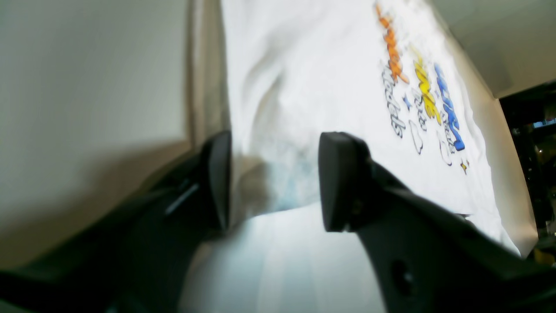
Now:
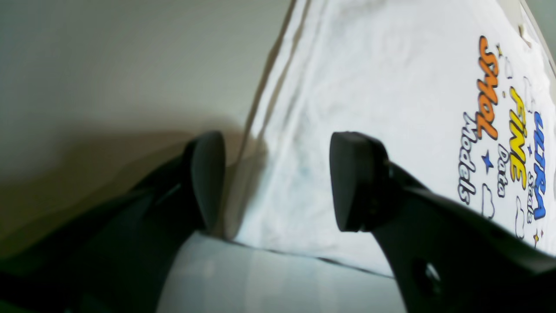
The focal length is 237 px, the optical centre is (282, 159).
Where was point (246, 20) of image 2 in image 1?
out of view
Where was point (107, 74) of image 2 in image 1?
out of view
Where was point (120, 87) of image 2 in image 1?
out of view
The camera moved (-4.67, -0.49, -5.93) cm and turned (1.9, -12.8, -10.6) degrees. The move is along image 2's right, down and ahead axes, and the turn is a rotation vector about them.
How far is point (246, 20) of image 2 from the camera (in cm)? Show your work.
In image 1: out of view, so can't triangulate
Depth by eye ≈ 14.0 cm
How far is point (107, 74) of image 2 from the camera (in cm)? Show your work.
In image 1: out of view, so can't triangulate
Depth by eye ≈ 10.5 cm
